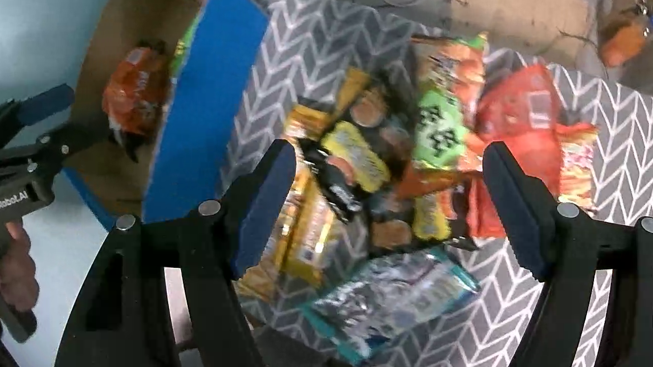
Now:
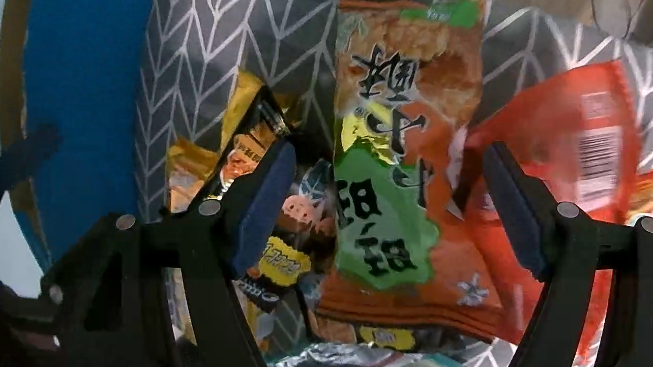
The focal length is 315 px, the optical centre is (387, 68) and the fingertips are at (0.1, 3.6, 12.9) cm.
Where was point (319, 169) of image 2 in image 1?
[401, 116]
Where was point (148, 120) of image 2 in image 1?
[255, 100]
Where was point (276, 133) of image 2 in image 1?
[383, 94]
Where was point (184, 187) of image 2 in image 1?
[300, 135]
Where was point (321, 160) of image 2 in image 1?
[401, 114]
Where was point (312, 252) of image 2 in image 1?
[390, 168]
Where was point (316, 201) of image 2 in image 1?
[398, 133]
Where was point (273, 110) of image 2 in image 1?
[382, 82]
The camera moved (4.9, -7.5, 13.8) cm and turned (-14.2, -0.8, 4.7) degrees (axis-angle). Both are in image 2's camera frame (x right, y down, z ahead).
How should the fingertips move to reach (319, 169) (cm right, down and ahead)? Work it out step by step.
Match in image 1: (401, 116)
Lens distortion: small
Corrected for the turn = (401, 116) rotated by (14.2, 0.8, -4.7) degrees = (406, 36)
Parallax in y = 36 − 169 = -133 px
Pixels from centre = 36 − 68 = -32 px
Depth = (focal length × move down − pixels from centre × move ahead) / parallax = (315 × (-7.5) − (-32) × 13.8) / (-133) = (-2362.5 − (-441.6)) / (-133) = -1920.9 / (-133) = 14.4 cm
Right of the camera ≈ -3.3 cm
Down from the camera ≈ 4.9 cm
From the fingertips = (right, down, depth) − fingertips = (-3.3, 4.9, 14.4) − (0.1, 3.6, 12.9) = (-3.4, 1.3, 1.5) cm
Is that point where the fingertips would close? maybe
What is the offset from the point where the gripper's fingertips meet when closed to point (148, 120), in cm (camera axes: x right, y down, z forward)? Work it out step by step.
Match in image 1: (255, 100)
Lens distortion: too large to triangulate
Depth ≈ 20.1 cm
Right of the camera ≈ -19.6 cm
Down from the camera ≈ 4.3 cm
From the fingertips = (right, down, depth) − fingertips = (-19.6, 4.3, 20.1) − (0.1, 3.6, 12.9) = (-19.7, 0.7, 7.2) cm
Is that point where the fingertips would close? no
